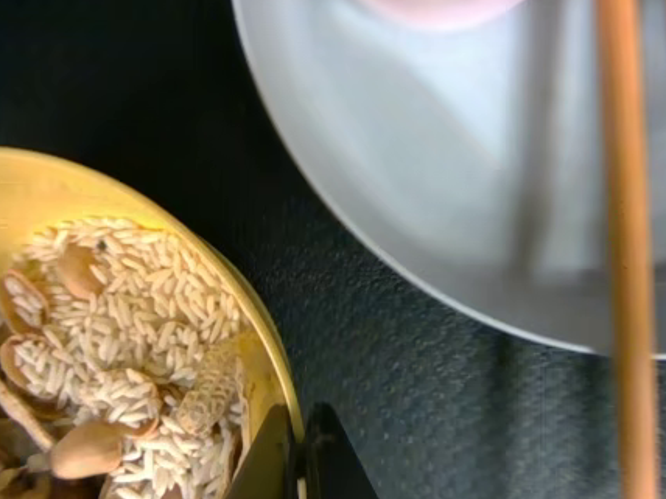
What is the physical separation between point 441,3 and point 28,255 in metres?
0.122

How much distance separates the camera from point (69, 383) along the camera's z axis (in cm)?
12.7

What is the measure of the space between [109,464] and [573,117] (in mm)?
144

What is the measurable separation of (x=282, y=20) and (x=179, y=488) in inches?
4.51

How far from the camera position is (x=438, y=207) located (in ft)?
0.415

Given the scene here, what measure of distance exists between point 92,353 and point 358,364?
7.0 centimetres

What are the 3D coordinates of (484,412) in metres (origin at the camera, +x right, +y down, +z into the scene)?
(0.041, 0.044, 0.137)

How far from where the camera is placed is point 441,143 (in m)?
0.127

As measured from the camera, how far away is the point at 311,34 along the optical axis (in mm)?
118

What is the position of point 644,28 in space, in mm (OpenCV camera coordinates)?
(75, -53, 124)

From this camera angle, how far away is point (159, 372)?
0.127m

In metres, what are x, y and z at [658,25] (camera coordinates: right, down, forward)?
(0.078, -0.053, 0.124)

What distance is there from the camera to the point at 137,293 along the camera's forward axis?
5.01 inches

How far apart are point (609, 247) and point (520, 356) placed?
3.5cm

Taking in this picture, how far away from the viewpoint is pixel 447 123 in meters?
0.127

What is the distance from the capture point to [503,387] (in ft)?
0.448

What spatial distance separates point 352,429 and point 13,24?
0.465ft

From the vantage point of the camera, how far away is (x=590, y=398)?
0.137 m
